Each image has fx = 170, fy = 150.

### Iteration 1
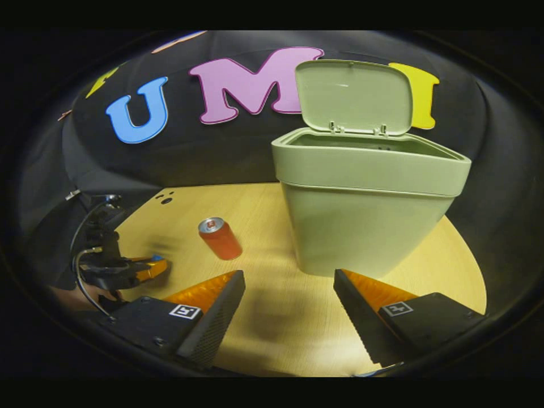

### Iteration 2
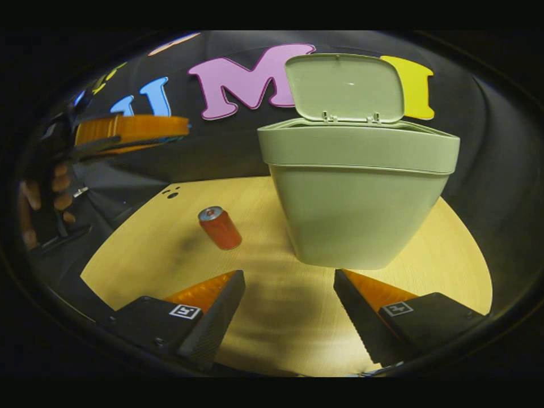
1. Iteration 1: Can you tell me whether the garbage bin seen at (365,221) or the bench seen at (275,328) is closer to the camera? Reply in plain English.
Of the two, the garbage bin seen at (365,221) and the bench seen at (275,328), the one nearest the camera is the garbage bin.
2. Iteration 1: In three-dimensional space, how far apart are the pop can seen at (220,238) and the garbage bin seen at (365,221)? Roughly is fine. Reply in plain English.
The direct distance between the pop can seen at (220,238) and the garbage bin seen at (365,221) works out to 253 mm.
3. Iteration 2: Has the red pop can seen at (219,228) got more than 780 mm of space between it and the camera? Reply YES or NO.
NO.
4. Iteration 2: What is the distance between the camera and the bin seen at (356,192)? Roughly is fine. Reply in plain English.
From the look of it, the bin seen at (356,192) is 168 mm from the camera.
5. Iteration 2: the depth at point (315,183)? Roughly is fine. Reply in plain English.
Point (315,183) appears at a camera distance of 178 mm.
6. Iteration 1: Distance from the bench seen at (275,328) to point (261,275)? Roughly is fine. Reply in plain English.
The real-world distance between point (261,275) and the bench seen at (275,328) is approximately 131 mm.
